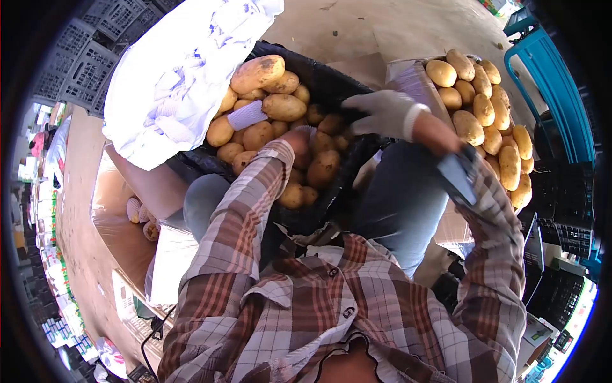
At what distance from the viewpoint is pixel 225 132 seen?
1.498ft

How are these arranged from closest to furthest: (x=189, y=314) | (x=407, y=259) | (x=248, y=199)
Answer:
(x=189, y=314), (x=248, y=199), (x=407, y=259)

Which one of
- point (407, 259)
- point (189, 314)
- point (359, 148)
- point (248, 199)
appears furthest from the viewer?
point (359, 148)

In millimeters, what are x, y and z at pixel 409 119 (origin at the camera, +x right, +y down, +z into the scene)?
(127, -106, 208)

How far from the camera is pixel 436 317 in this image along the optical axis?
15.2cm

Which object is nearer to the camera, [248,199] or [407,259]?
[248,199]

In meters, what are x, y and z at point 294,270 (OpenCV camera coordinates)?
(-0.023, 0.108, 0.299)

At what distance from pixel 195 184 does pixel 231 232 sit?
0.621 feet

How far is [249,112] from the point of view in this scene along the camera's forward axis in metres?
0.448

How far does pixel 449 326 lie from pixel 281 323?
0.172 m

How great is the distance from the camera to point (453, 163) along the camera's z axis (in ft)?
0.589

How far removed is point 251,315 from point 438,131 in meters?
0.302

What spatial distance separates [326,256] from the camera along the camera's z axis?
0.305 metres

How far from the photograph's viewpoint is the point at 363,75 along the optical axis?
25.56 inches

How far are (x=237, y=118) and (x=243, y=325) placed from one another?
455 millimetres

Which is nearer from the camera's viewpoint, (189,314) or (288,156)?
(189,314)

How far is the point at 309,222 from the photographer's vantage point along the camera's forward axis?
0.398 metres

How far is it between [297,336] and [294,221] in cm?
25.6

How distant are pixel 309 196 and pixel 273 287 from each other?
266 mm

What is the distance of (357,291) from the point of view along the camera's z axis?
0.228 meters

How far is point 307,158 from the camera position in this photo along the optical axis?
0.503 meters

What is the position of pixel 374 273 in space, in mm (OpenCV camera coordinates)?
(90, 97, 247)
